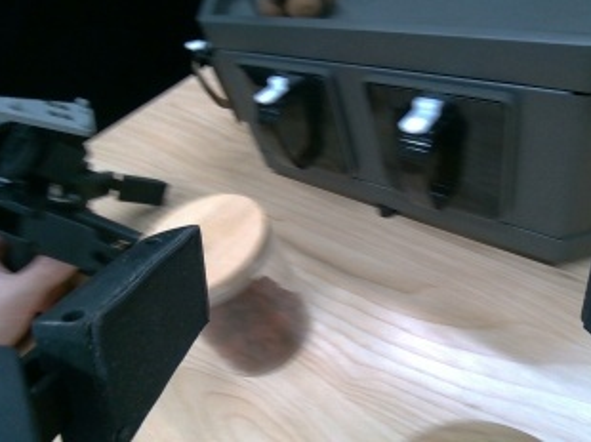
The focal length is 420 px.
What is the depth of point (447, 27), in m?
0.189
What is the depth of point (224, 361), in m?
0.251
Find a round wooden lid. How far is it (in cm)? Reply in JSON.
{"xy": [227, 216], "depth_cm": 21.2}
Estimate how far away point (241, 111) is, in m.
0.334
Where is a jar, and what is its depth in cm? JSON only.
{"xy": [256, 330], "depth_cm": 21.2}
